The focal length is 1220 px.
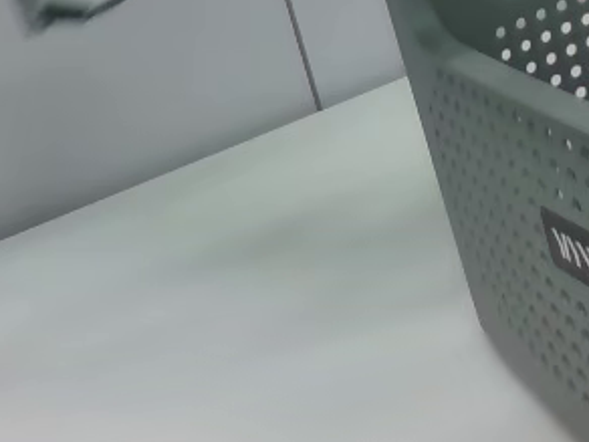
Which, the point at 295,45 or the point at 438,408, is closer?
the point at 438,408

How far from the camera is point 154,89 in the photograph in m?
0.84

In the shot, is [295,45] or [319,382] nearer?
[319,382]

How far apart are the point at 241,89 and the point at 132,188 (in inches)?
4.09

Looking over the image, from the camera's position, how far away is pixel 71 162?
2.748ft

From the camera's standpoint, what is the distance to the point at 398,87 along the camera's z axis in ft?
2.84

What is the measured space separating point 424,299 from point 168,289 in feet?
0.52

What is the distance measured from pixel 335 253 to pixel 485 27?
0.586 ft

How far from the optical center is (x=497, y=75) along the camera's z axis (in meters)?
0.38

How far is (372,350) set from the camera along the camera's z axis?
57.2 centimetres

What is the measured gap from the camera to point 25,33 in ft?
2.62

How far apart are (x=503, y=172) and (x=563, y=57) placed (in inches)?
5.85

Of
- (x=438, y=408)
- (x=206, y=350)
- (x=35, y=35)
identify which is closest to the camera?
(x=438, y=408)

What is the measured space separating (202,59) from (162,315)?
0.24 metres

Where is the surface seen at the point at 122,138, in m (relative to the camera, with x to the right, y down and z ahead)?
(-0.120, -0.058, 0.843)

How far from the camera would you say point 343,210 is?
0.71m

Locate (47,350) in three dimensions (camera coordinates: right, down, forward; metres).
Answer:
(-0.135, 0.071, 0.662)

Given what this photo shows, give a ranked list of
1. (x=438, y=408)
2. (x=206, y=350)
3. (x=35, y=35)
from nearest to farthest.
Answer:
(x=438, y=408) < (x=206, y=350) < (x=35, y=35)

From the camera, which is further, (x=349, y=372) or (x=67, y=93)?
(x=67, y=93)

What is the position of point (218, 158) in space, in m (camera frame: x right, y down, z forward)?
(-0.052, -0.043, 0.845)

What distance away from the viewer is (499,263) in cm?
46.7

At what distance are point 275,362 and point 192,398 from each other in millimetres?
43

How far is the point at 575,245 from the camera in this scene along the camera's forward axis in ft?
1.27
